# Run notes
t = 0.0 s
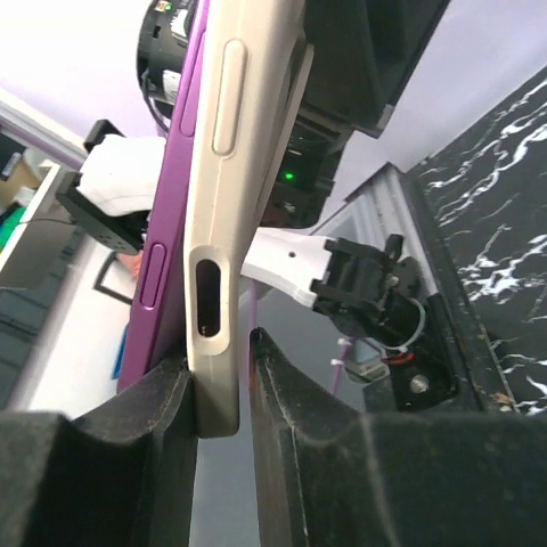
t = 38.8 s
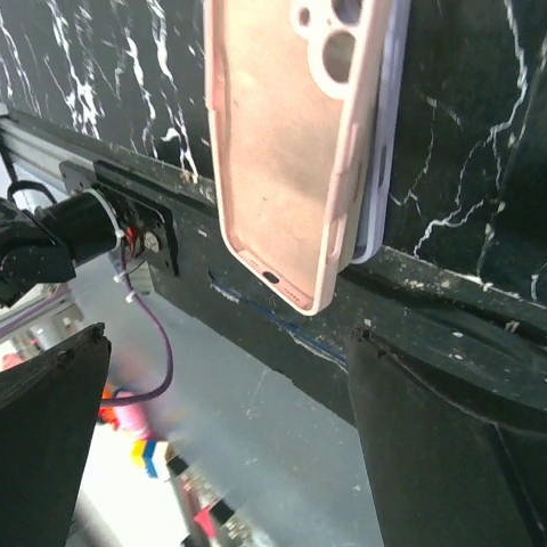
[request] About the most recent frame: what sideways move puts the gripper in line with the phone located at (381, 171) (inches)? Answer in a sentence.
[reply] The horizontal offset in the image from the tool tip to the phone located at (381, 171) is 2.6 in to the right.
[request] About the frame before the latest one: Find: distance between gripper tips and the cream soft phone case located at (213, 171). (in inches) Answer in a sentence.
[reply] The cream soft phone case located at (213, 171) lies roughly 3.1 in from the fingertips.
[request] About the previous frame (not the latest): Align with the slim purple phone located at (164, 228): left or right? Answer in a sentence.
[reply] Compared with the jaws, the slim purple phone located at (164, 228) is off to the left.
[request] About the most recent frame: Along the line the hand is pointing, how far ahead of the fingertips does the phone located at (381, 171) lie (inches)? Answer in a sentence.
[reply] The axial distance from the jaws to the phone located at (381, 171) is 3.0 in.
